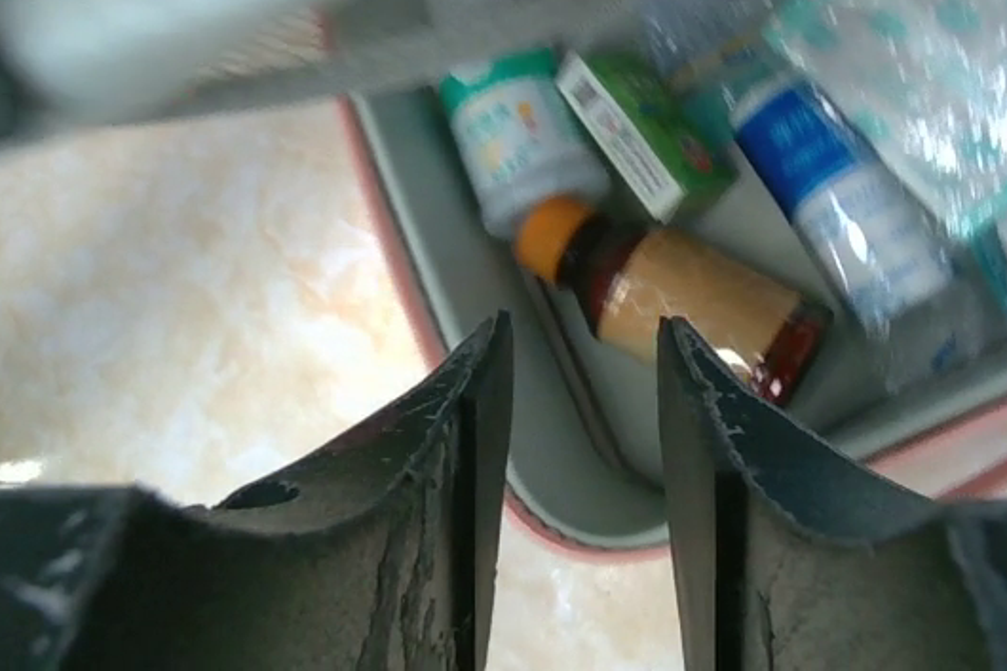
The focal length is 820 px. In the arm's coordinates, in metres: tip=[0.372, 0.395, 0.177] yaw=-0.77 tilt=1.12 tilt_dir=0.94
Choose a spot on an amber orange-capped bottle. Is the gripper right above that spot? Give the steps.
Amber orange-capped bottle: pixel (643, 276)
Spot straight below the gripper: (711, 373)
Error right in the image: about -0.012 m
Error up in the image: about 0.026 m
Image right, in the arm's axes = (cos(yaw), sin(yaw)) = (cos(-0.77), sin(-0.77)) = (0.718, -0.696)
Image up, in the arm's axes = (-sin(yaw), cos(yaw)) = (0.696, 0.718)
Move = error right * image right + error up * image up = -0.012 * (0.718, -0.696) + 0.026 * (0.696, 0.718) = (0.009, 0.027) m
Goal = tip + move = (0.372, 0.395) + (0.009, 0.027) = (0.381, 0.422) m
Length of the move = sqrt(0.009^2 + 0.027^2) = 0.028 m
Lined up (within 0.02 m)? 0.028 >= 0.02, so no
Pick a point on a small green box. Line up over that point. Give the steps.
Small green box: pixel (675, 175)
Spot straight below the gripper: (711, 373)
Error right in the image: about -0.003 m
Error up in the image: about 0.059 m
Image right, in the arm's axes = (cos(yaw), sin(yaw)) = (cos(-0.77), sin(-0.77)) = (0.718, -0.696)
Image up, in the arm's axes = (-sin(yaw), cos(yaw)) = (0.696, 0.718)
Move = error right * image right + error up * image up = -0.003 * (0.718, -0.696) + 0.059 * (0.696, 0.718) = (0.039, 0.044) m
Goal = tip + move = (0.372, 0.395) + (0.039, 0.044) = (0.411, 0.439) m
Length of the move = sqrt(0.039^2 + 0.044^2) = 0.059 m
Already lined up (within 0.02 m)? 0.059 >= 0.02, so no
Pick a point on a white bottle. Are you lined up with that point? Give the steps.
White bottle: pixel (531, 158)
Spot straight below the gripper: (711, 373)
Error right in the image: about -0.049 m
Error up in the image: about 0.067 m
Image right, in the arm's axes = (cos(yaw), sin(yaw)) = (cos(-0.77), sin(-0.77)) = (0.718, -0.696)
Image up, in the arm's axes = (-sin(yaw), cos(yaw)) = (0.696, 0.718)
Move = error right * image right + error up * image up = -0.049 * (0.718, -0.696) + 0.067 * (0.696, 0.718) = (0.011, 0.082) m
Goal = tip + move = (0.372, 0.395) + (0.011, 0.082) = (0.383, 0.477) m
Length of the move = sqrt(0.011^2 + 0.082^2) = 0.083 m
Lined up (within 0.02 m)? 0.083 >= 0.02, so no
